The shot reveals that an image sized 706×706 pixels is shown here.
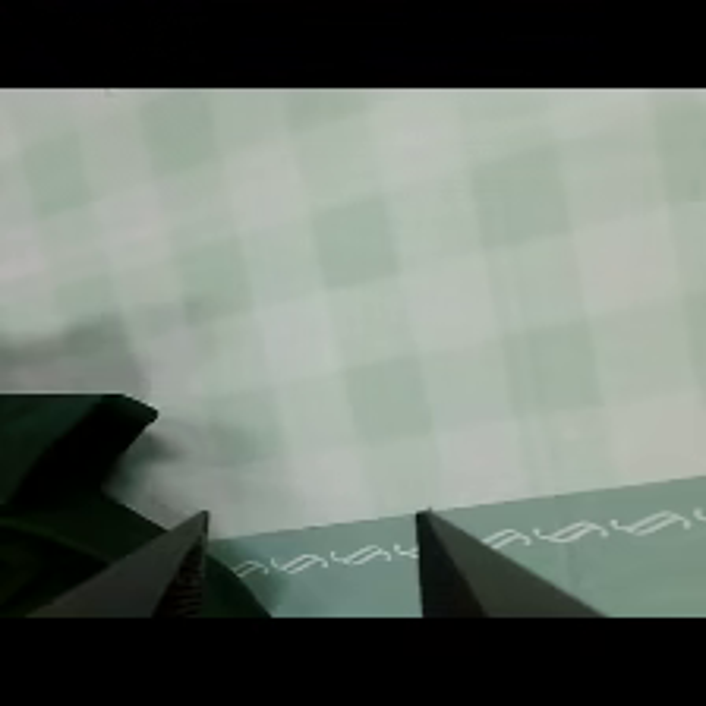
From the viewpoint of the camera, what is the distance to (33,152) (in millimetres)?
408

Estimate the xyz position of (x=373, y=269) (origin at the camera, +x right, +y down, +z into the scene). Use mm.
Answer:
(34, -62, 360)

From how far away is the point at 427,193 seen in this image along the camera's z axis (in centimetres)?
34.7

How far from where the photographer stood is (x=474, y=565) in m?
0.156

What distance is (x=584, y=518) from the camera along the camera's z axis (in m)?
0.345

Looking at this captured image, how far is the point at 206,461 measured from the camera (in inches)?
15.81

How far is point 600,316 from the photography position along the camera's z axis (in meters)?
0.332

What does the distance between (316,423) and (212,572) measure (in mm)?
101

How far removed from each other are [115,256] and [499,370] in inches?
8.50

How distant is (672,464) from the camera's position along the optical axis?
1.085ft

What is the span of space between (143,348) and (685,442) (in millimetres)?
277

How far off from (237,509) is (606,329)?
0.689 ft

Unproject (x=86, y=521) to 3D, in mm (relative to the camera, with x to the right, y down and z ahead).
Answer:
(-118, 69, 390)

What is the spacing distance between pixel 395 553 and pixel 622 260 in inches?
7.05

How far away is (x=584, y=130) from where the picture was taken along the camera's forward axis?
1.061 feet

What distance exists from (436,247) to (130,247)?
16.7cm

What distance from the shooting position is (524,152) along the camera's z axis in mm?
332

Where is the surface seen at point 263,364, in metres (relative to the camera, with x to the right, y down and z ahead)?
(-0.023, -0.016, 0.384)
